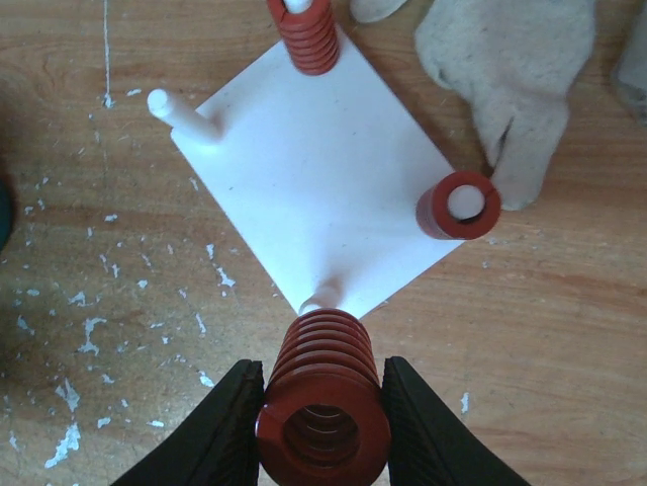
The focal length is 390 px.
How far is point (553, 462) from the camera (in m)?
0.222
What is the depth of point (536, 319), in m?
0.225
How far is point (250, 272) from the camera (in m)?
0.247
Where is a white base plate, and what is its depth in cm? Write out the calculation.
Position in the image: (319, 171)
Edges: (246, 69), (407, 284)
Apparent span = √((407 − 246)² + (284 − 69)²) = 269 px
True span ≈ 15.8 cm
Depth = focal length × true span ÷ apparent span = 390 × 15.8 ÷ 269 = 22.9 cm
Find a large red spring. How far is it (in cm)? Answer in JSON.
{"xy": [321, 424], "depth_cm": 9.9}
